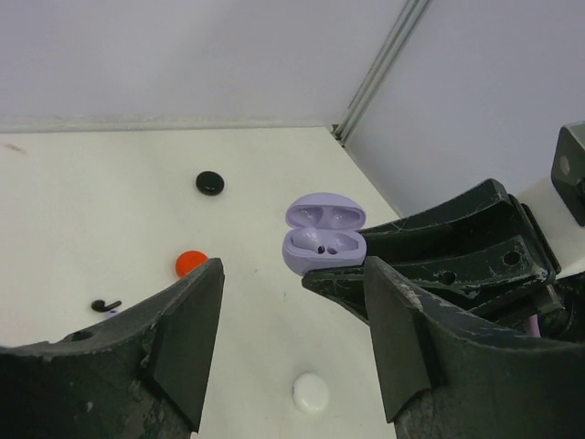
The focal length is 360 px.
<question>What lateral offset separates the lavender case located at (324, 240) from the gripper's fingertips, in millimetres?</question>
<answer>17 mm to the right.</answer>
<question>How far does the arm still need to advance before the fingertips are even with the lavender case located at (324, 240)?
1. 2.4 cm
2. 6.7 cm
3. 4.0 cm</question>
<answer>3. 4.0 cm</answer>
